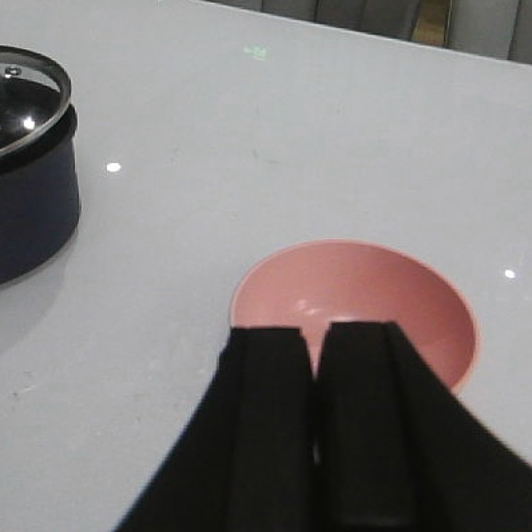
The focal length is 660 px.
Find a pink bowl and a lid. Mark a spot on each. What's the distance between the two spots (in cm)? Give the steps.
Pink bowl: at (310, 285), depth ~ 40.8 cm
Lid: at (4, 94), depth ~ 45.2 cm
Difference in the image plane ~ 24.3 cm
Depth difference = 45.2 - 40.8 = 4.4 cm
Straight-line distance = sqrt(difference in the image plane**2 + depth difference**2) = sqrt(24.3**2 + 4.4**2) = 24.7 cm
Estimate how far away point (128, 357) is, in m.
0.39
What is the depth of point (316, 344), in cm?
39.1
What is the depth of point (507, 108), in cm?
73.5
